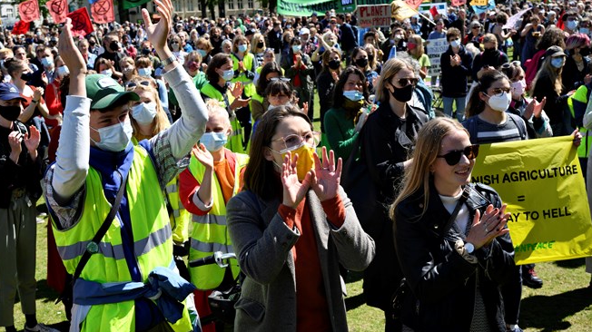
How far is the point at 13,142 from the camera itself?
17.9 ft

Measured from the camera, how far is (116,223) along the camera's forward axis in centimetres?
341

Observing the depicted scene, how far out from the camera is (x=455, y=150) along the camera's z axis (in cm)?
367

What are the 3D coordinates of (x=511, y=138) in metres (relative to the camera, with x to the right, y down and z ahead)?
(1.88, -0.24, 6.48)

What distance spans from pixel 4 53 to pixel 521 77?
10.5 meters

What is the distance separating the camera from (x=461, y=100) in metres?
15.1

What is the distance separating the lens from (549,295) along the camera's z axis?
7.24 meters

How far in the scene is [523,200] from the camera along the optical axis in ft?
20.7

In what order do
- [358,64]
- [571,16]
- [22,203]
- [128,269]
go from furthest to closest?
[571,16], [358,64], [22,203], [128,269]

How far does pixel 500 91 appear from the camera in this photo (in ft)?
20.7

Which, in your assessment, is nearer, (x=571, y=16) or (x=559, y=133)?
(x=559, y=133)

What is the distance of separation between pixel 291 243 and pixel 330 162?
0.42 m

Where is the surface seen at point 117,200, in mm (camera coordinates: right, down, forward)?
(-818, 160, 3387)

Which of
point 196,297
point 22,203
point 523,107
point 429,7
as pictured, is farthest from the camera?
point 429,7

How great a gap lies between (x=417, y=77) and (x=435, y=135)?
2071 millimetres

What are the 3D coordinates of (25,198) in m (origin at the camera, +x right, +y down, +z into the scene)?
(-2.33, 0.28, 6.36)

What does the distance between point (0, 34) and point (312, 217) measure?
131 ft

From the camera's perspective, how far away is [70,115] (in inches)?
126

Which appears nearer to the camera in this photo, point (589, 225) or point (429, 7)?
point (589, 225)

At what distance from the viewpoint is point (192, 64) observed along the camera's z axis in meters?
12.8

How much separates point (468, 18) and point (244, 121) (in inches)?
1010

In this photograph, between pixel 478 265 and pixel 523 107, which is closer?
pixel 478 265

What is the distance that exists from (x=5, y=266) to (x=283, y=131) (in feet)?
12.4
